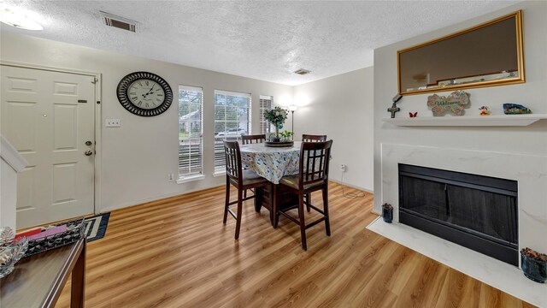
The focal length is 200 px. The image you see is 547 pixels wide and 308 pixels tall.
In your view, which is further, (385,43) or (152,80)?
(152,80)

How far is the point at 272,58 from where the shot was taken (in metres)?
3.06

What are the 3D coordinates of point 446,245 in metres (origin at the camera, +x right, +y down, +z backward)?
(1.79, 0.95, -2.03)

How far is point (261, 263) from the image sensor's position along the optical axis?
1.79 metres

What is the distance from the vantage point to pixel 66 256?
0.87 m

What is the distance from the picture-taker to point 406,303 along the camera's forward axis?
1402 mm

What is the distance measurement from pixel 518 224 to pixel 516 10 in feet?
6.12

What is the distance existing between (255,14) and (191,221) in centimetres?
248

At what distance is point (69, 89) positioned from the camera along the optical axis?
102 inches

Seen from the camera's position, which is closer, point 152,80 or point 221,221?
point 221,221

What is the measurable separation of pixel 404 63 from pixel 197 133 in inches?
133

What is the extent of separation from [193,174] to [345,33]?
3.30 metres

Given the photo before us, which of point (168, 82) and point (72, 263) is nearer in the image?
point (72, 263)

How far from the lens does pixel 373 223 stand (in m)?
2.49

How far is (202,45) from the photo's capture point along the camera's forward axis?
261 cm

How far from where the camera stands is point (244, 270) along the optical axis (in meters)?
1.70

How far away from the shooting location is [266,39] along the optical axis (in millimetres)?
2426

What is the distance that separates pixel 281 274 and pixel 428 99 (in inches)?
93.8

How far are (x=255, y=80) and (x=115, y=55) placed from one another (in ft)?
7.91

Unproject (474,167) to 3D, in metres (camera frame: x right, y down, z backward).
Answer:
(1.97, 0.13, -1.93)

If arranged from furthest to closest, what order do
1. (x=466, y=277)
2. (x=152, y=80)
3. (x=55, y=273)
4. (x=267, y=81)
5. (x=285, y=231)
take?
1. (x=267, y=81)
2. (x=152, y=80)
3. (x=285, y=231)
4. (x=466, y=277)
5. (x=55, y=273)

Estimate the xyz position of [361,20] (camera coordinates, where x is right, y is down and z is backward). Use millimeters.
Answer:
(902, -1355, -2008)

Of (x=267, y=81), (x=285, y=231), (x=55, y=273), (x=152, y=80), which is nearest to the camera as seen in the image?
(x=55, y=273)
